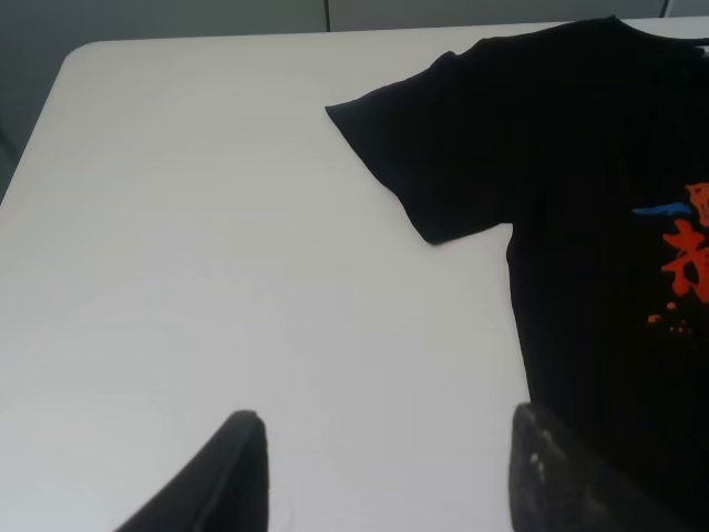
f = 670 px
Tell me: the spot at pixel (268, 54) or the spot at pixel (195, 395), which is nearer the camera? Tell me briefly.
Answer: Going with the spot at pixel (195, 395).
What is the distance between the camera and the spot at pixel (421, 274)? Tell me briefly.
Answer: Roughly 45.0 cm.
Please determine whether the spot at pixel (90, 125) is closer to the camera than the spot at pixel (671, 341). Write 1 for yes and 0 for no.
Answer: 0
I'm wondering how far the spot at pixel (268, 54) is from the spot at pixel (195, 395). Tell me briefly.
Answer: Straight line: 35.0 cm.
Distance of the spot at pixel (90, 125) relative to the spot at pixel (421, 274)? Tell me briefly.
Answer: I'd say 30.8 cm.
